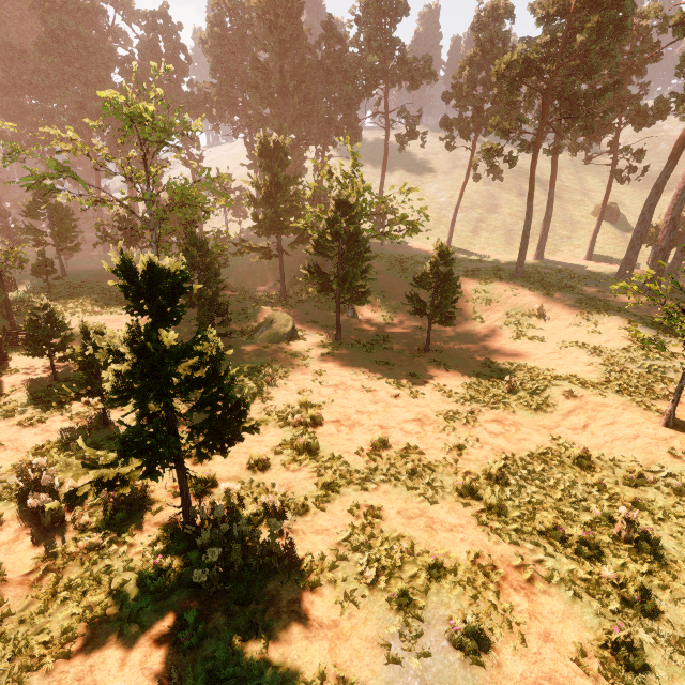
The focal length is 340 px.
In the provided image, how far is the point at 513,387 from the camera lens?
1499 cm

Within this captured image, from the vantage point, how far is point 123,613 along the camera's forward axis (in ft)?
20.1

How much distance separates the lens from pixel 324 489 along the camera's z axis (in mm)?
9195

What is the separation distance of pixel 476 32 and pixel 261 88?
24.2 metres

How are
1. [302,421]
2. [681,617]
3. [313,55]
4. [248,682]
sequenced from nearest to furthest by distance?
1. [248,682]
2. [681,617]
3. [302,421]
4. [313,55]

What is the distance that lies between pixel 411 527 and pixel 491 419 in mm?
6568

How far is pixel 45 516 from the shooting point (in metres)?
7.51

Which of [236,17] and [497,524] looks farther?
[236,17]

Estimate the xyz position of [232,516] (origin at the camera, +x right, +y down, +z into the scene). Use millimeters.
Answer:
(-2474, 3922, 7723)

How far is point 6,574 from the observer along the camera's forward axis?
21.3 ft

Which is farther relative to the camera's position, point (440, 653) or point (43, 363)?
point (43, 363)

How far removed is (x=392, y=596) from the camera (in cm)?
634

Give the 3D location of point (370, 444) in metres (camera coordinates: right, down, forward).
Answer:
(0.93, 3.34, 11.18)

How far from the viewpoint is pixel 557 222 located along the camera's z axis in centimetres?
5381

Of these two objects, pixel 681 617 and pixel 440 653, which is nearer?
pixel 440 653

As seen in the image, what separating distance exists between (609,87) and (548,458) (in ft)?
90.5

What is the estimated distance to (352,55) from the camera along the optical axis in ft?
131

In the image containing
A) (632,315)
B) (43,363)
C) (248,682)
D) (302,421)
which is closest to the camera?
(248,682)

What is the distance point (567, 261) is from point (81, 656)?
49.0 meters

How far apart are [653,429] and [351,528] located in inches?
409

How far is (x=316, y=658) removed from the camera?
552 cm

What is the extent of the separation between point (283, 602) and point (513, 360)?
16618mm

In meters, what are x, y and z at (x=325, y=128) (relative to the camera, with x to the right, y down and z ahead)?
(-2.26, -29.03, 46.56)
